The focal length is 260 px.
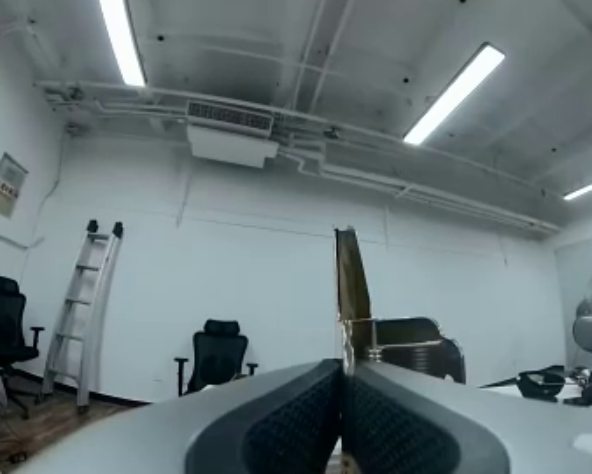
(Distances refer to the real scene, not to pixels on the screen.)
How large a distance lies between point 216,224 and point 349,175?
5.05 meters

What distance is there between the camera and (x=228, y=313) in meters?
8.50

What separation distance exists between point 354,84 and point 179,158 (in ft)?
23.02

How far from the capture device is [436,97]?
5.38 metres

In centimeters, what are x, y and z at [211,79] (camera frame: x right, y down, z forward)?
(-294.3, -520.2, 811.1)

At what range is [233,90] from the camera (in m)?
8.51

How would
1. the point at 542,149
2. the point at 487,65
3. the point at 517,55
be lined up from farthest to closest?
the point at 542,149 > the point at 517,55 > the point at 487,65

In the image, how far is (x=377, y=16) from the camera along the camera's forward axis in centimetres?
577.4

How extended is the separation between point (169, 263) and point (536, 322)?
691.73 inches

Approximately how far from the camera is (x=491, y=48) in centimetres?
367.0

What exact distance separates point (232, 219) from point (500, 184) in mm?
13203

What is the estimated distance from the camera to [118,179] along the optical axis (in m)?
9.27

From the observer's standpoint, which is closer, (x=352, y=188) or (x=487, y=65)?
(x=487, y=65)

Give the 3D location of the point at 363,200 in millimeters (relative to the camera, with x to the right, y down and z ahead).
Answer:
(2785, -1555, 10705)

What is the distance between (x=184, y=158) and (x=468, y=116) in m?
11.21

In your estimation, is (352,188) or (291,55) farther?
(352,188)

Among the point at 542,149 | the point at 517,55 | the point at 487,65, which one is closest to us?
the point at 487,65

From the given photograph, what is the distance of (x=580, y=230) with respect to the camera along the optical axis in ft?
32.58

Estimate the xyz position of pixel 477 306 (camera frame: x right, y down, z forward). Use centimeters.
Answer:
(811.1, 320.7, 999.3)

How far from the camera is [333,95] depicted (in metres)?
8.83

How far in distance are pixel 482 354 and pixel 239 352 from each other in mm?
10195

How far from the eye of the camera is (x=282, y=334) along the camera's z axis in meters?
8.52

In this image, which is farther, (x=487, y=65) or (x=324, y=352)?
(x=324, y=352)
